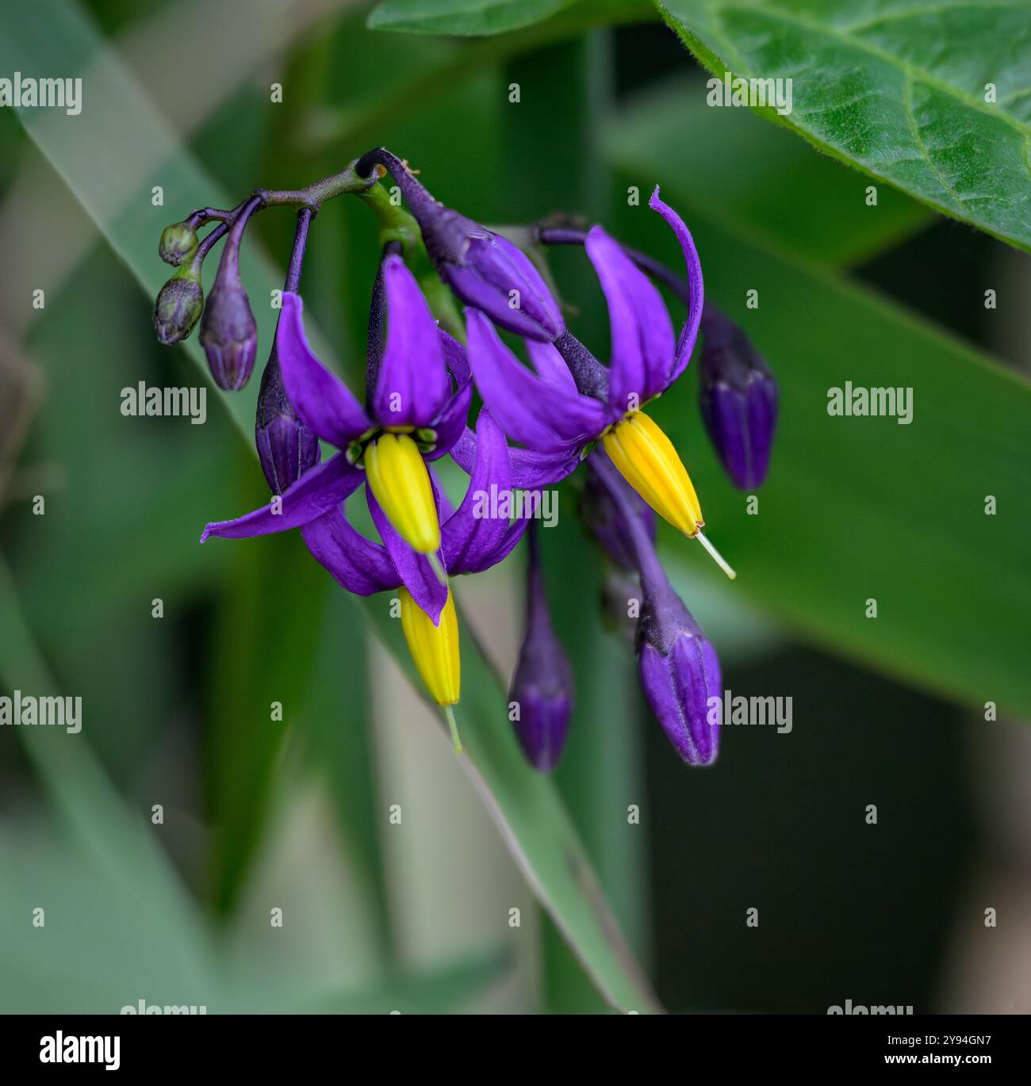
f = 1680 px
Q: which is deeper pixel x=801, y=580 or the purple flower at x=596, y=390
Tell me briefly.
A: Pixel x=801, y=580, I'd say.
Q: which is deeper the flower cluster or pixel x=969, y=466
Tell me briefly.
A: Pixel x=969, y=466, I'd say.
Q: which is deeper pixel x=306, y=105 or the yellow anther cone at x=435, y=653
Tell me briefly.
A: Pixel x=306, y=105, I'd say.
Q: What's the straight distance from pixel x=306, y=105 over to the purple flower at x=596, y=390? A rough figure will do. Tell me briefly.
A: Approximately 4 cm.
Q: What's the spatial distance between pixel x=428, y=617 and the flower cluster at x=493, y=443? A rough figure will do. Tell me briefly.
A: roughly 1 cm
